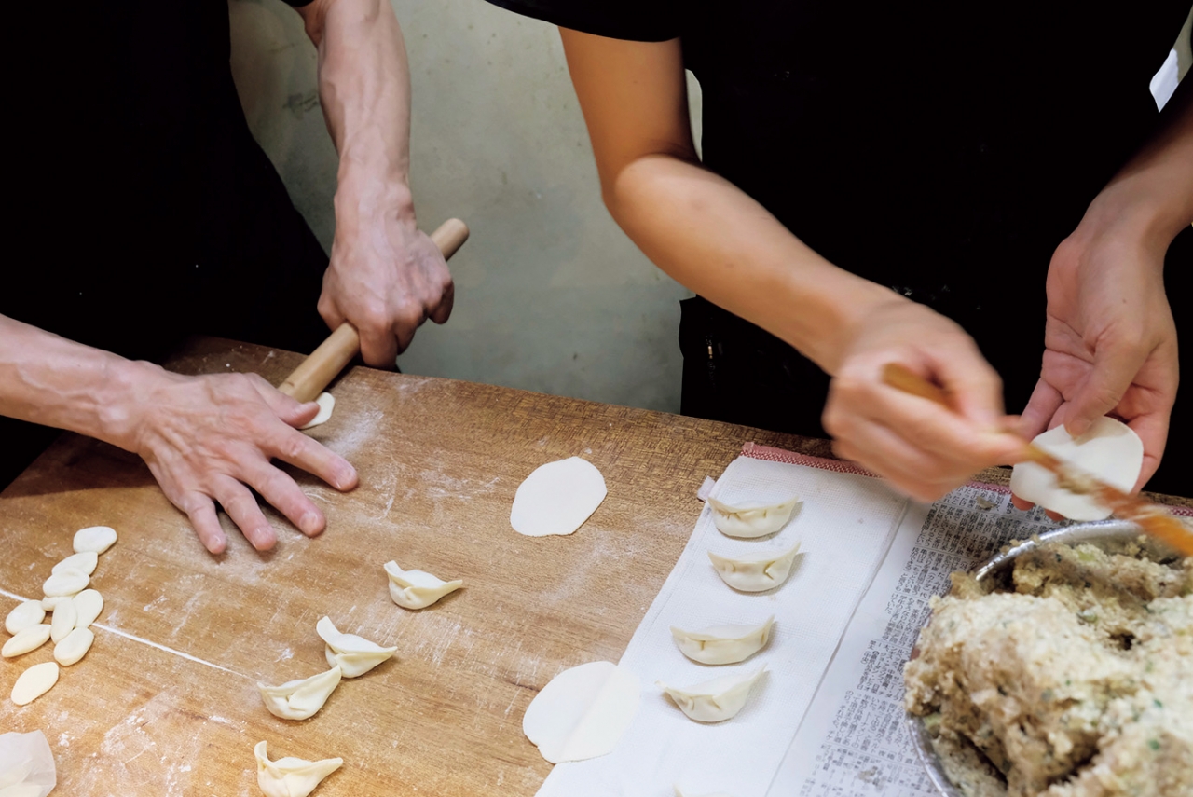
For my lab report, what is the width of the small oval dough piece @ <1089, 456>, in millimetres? 81 millimetres
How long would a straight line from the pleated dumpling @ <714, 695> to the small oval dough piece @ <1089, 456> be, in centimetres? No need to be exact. 27 centimetres
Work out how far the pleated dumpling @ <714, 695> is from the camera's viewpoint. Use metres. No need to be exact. 0.74 metres
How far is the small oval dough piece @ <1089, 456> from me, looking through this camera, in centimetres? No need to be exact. 70 centimetres
